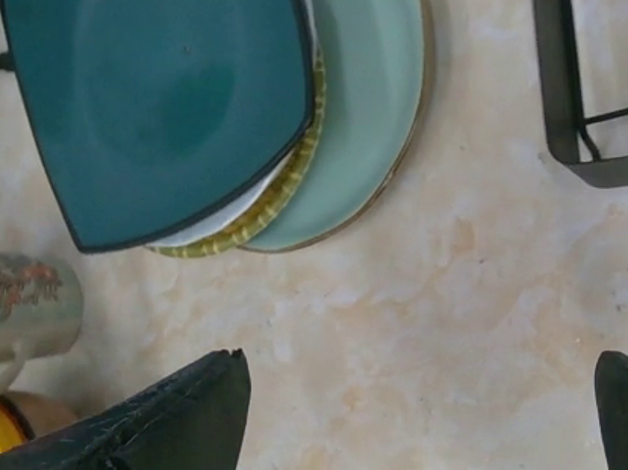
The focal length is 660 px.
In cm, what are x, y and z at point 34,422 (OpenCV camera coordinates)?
(-17.3, 11.9, 44.1)

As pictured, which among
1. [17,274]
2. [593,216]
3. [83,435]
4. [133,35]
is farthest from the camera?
[17,274]

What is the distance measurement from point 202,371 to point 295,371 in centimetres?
27.2

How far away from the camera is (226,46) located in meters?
0.350

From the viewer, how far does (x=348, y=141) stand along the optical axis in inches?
14.74

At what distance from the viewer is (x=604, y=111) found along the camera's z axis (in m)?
0.297

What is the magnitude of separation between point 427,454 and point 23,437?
0.840 feet

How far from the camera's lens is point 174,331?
1.504ft

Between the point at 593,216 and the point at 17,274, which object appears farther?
the point at 17,274

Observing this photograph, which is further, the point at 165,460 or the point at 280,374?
the point at 280,374

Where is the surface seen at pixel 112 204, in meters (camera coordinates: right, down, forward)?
(-0.107, -0.016, 0.383)

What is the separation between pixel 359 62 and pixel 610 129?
0.146m

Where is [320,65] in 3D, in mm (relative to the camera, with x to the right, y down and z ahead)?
(5, -92, 367)

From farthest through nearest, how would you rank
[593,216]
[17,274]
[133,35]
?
[17,274]
[133,35]
[593,216]

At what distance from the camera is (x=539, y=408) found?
304mm

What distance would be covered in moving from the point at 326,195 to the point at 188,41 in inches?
4.22

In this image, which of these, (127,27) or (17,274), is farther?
(17,274)

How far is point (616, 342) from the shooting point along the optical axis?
284mm

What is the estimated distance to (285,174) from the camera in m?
0.369

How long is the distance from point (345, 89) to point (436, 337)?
0.148 meters

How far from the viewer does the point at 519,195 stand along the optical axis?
319mm

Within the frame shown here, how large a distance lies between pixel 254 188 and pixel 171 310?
0.523ft

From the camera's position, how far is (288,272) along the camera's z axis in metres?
0.405
